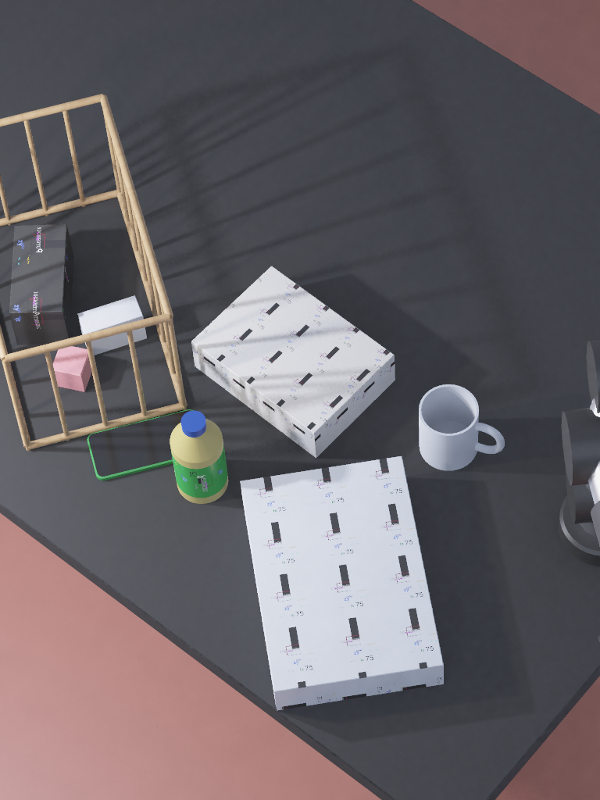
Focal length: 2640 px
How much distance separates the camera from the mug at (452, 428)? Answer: 3.32 m
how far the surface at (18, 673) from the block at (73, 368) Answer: 0.71 m
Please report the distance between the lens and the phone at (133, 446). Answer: 3.32 m
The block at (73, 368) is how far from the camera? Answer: 3.35 m
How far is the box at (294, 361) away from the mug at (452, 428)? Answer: 0.22 m
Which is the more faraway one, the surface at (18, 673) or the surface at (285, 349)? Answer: the surface at (18, 673)
